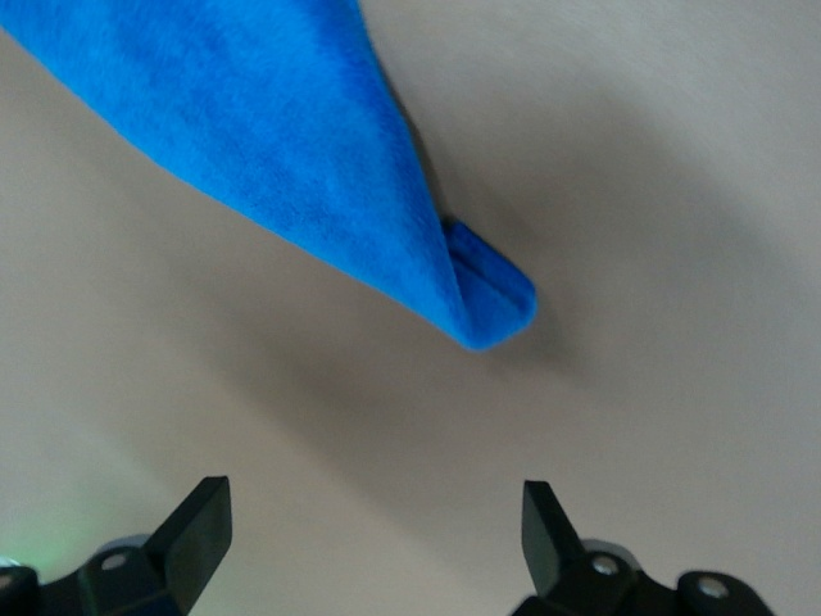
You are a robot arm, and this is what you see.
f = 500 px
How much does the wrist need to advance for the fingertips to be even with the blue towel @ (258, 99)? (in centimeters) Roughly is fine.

4

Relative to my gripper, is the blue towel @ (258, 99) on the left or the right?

left

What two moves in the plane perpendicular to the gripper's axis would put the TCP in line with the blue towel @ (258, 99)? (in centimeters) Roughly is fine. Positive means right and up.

[-5, 14]

